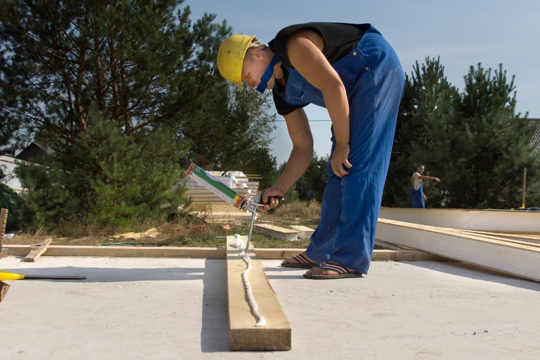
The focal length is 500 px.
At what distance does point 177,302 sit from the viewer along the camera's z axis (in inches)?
74.9

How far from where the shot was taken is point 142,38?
304 inches

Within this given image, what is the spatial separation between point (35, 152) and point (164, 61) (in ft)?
8.65

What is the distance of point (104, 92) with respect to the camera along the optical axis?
7.84 meters

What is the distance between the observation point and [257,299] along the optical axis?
160 centimetres

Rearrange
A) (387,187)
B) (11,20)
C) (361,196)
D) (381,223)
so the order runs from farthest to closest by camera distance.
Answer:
1. (387,187)
2. (11,20)
3. (381,223)
4. (361,196)

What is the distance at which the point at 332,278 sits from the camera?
8.02 ft

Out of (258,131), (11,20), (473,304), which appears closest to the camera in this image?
(473,304)

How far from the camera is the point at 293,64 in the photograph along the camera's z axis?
2335 millimetres

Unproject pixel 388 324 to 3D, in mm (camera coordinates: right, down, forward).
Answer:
(391, 474, 1629)

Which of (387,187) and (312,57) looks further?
(387,187)

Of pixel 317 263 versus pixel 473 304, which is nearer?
pixel 473 304

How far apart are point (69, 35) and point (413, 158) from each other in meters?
11.2

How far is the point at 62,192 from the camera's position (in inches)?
275

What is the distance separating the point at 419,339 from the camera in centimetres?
145

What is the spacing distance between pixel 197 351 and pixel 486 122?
14584 millimetres

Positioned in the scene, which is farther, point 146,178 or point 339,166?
point 146,178

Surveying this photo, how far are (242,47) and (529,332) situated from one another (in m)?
1.76

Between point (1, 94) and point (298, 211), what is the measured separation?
985cm

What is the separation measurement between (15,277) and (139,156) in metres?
5.79

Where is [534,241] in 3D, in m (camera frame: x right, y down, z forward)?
(2.43, 0.56, 4.56)

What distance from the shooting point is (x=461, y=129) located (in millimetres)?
14817

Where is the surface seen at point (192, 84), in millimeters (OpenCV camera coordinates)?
(-1332, -1626, 8499)
